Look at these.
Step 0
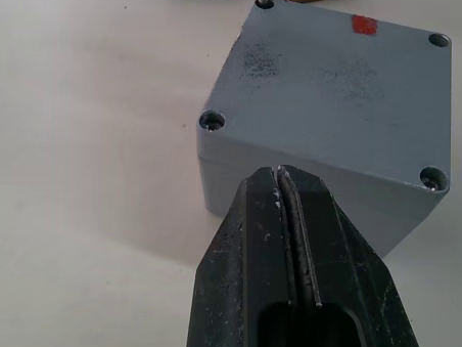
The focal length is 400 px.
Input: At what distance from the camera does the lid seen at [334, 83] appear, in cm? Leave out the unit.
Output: 12.4
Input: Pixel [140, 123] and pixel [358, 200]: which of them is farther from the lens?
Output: pixel [140, 123]
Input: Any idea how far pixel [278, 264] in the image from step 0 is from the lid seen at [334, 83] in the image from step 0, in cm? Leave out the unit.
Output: 7.9
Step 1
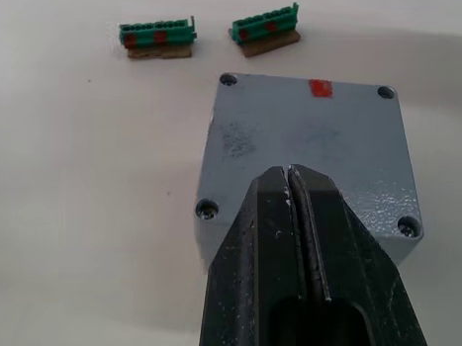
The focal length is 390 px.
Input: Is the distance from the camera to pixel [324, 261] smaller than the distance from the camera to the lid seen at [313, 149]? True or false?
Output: True
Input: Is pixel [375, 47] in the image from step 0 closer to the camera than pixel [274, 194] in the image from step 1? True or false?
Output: False
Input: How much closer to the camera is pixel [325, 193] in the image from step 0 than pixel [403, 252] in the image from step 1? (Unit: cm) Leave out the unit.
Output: 4.3
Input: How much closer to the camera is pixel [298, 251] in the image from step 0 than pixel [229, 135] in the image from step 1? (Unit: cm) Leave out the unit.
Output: 7.4
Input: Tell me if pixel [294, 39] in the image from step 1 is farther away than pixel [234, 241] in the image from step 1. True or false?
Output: True
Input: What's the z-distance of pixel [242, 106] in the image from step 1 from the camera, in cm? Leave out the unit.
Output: 14.5
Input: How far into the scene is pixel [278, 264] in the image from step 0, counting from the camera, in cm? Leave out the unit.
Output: 6.2
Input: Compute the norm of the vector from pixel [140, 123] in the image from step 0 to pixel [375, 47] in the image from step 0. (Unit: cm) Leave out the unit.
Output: 10.1
